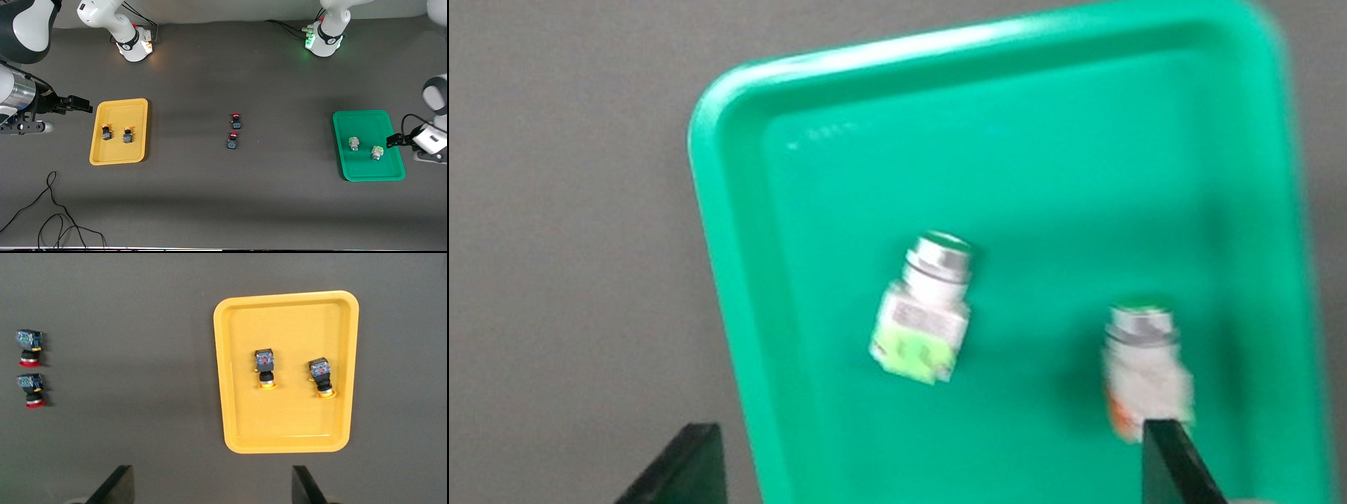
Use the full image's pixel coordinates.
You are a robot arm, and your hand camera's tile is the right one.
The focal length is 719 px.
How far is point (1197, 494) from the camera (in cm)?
11.8
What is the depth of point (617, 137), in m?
0.351
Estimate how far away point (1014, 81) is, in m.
0.342
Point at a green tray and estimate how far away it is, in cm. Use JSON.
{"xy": [1013, 193], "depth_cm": 35.0}
